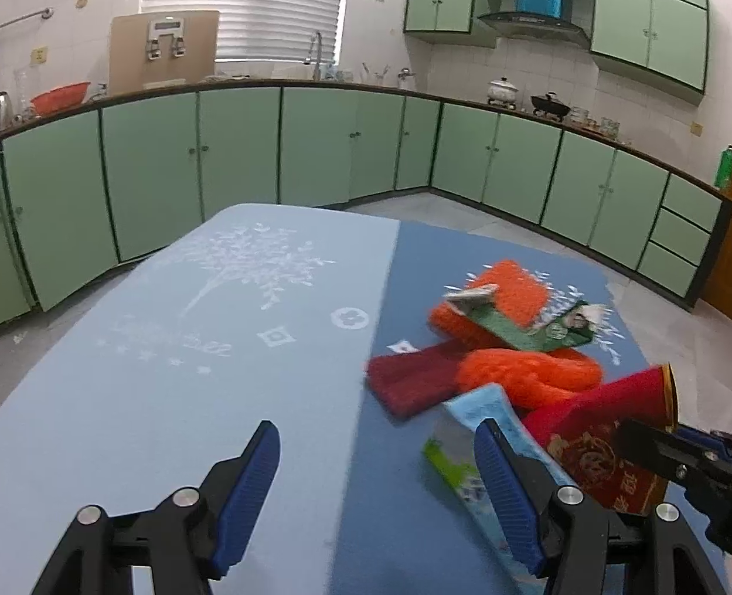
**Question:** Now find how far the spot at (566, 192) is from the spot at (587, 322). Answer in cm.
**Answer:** In the real scene, the spot at (587, 322) and the spot at (566, 192) are separated by 215.3 centimeters, point to point.

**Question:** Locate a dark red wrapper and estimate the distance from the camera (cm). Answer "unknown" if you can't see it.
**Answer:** (412, 380), 23.5 centimeters

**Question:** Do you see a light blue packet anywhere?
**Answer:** yes

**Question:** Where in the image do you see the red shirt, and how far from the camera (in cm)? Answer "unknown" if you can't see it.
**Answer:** unknown

